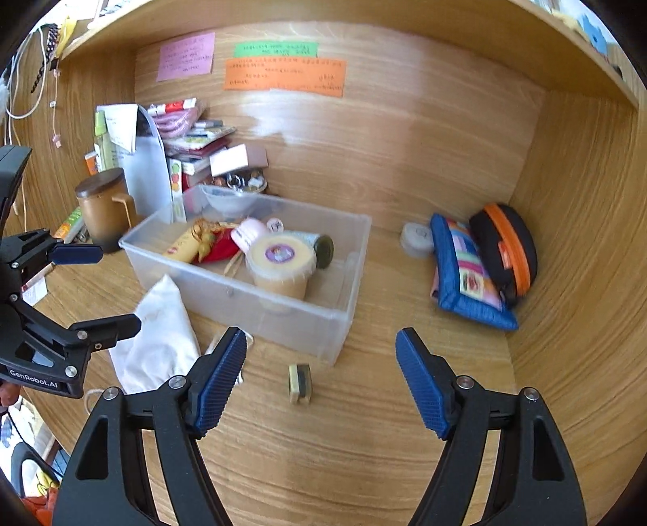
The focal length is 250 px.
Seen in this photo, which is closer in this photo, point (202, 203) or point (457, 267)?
point (457, 267)

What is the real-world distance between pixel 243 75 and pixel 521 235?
484 mm

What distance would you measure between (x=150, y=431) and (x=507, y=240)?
43.4cm

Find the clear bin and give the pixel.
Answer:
(259,308)

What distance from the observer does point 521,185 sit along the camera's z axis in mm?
295

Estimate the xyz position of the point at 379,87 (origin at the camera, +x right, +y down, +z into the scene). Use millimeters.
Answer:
(88, -271, 294)

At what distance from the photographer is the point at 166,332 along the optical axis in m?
0.18

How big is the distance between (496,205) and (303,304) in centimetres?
32.3

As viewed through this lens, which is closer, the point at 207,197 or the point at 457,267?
the point at 457,267

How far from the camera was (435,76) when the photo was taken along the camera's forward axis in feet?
0.84

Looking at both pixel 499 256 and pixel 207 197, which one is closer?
pixel 499 256

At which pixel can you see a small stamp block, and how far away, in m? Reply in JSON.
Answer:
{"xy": [299, 383], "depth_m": 0.180}

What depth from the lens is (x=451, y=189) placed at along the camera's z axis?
0.36m

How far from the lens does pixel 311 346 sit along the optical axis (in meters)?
0.22

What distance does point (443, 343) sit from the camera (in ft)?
0.87

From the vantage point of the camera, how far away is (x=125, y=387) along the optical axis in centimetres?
14.9

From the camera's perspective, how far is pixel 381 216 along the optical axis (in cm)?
42.7

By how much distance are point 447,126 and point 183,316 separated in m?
0.42

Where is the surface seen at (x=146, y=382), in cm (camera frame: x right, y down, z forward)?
(-14.3, 9.4, 15.3)
